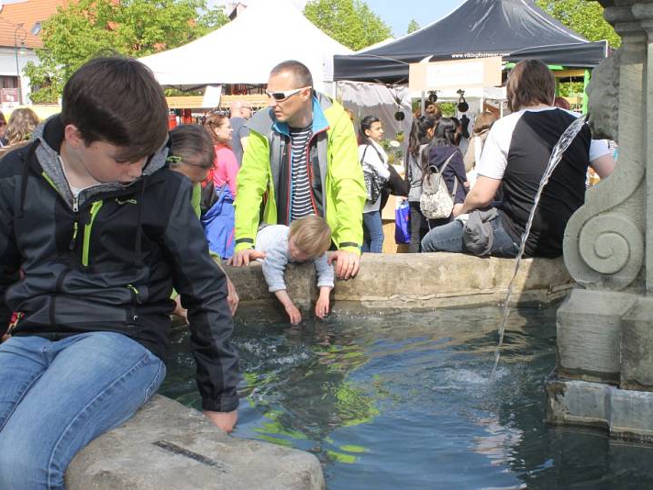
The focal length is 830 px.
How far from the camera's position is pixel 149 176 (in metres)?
2.63

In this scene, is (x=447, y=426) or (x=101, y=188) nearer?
(x=101, y=188)

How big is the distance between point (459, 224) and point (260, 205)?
130 cm

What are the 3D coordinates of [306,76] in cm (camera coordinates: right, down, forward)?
(-12, -103, 507)

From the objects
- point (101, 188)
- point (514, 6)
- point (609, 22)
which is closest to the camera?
point (101, 188)

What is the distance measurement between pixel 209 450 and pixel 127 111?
3.28 feet

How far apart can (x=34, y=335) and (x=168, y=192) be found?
0.61 metres

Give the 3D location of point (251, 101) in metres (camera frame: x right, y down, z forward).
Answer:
(-1.79, -3.45, 19.99)

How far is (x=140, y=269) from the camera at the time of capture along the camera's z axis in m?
2.65

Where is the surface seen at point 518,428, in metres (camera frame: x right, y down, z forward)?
(0.78, 0.74, 3.35)

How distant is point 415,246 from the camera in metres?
8.91

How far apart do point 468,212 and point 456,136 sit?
4.61 metres

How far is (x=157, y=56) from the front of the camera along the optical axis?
62.9 ft

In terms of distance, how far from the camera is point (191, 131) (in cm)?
433

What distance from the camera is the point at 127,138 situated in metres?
2.47

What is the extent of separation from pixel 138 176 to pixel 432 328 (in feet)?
8.77

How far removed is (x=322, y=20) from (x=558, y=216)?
67.4 meters

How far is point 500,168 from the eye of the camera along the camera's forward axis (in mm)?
5146

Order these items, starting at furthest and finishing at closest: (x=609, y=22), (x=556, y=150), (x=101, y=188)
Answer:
1. (x=556, y=150)
2. (x=609, y=22)
3. (x=101, y=188)

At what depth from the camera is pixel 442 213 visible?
8.18 metres

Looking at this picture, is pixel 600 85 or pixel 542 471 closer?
pixel 542 471

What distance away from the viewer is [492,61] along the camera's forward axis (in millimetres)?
12195

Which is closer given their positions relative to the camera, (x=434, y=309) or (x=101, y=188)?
(x=101, y=188)
